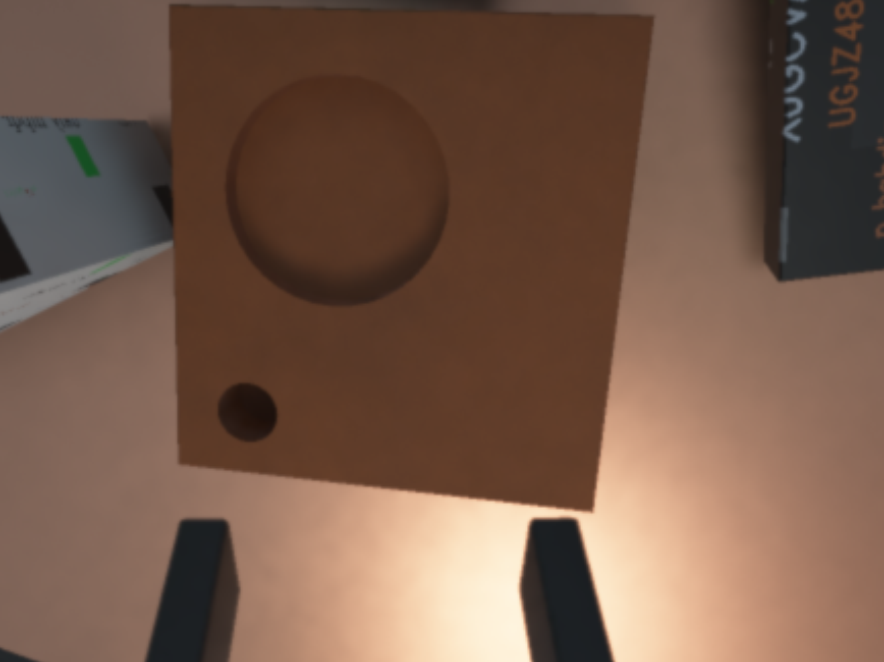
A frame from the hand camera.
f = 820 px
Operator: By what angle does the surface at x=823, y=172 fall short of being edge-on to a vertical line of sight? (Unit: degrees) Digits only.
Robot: 75
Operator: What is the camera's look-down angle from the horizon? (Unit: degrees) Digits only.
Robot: 75
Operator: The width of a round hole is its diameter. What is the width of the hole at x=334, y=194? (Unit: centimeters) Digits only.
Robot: 5
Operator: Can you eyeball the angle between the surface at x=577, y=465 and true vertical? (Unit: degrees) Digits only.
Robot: 90
